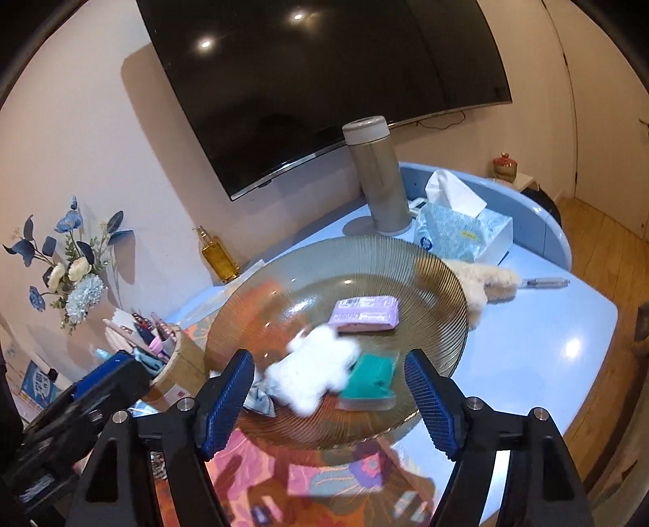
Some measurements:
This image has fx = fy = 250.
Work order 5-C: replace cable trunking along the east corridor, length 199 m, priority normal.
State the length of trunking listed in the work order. 199 m
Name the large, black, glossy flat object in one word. Television
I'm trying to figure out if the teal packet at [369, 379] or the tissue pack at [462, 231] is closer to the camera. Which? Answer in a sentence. When the teal packet at [369, 379] and the tissue pack at [462, 231] are compared by distance to the camera, the closer is the teal packet.
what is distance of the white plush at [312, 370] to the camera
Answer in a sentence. The white plush at [312, 370] is at a depth of 24.3 cm.
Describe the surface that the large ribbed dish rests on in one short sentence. It rests on a glossy pale table partly covered by a colourful patterned cloth.
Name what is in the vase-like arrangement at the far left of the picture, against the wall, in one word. Flowers
